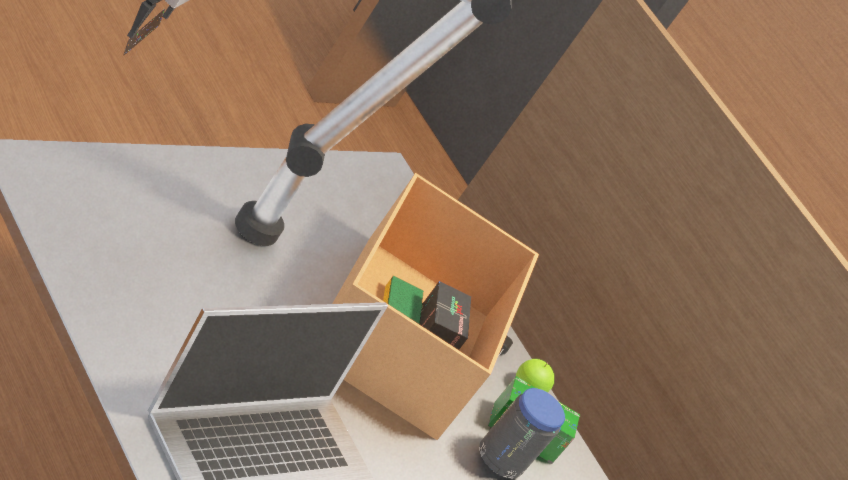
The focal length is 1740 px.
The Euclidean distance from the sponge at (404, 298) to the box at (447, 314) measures 0.10 m.
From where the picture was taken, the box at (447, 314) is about 2.96 m away.
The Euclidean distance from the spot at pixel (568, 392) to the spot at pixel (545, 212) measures 0.36 m.
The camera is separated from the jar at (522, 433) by 2.80 m.
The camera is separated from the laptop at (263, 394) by 2.65 m.
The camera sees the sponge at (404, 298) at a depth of 3.01 m.
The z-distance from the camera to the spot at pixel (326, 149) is 2.86 m.
